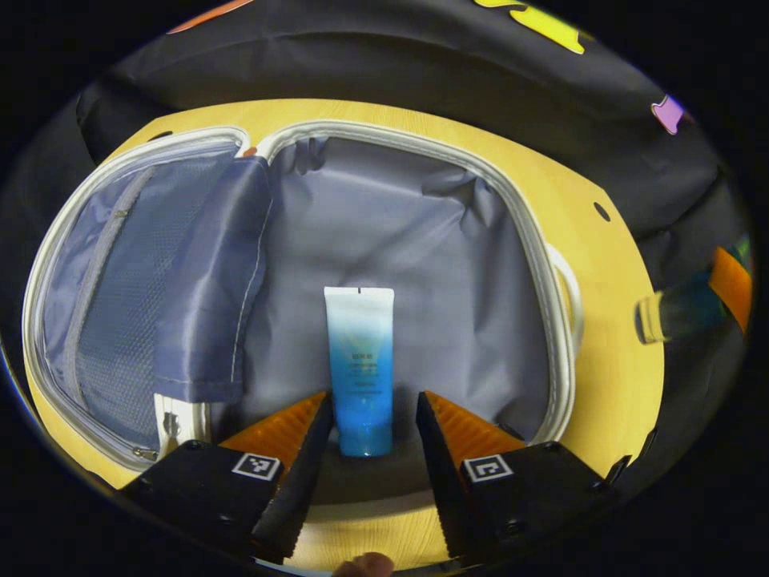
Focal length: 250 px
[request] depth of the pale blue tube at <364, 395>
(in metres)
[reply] approx. 0.134 m
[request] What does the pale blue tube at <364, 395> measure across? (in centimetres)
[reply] approx. 3.5 cm
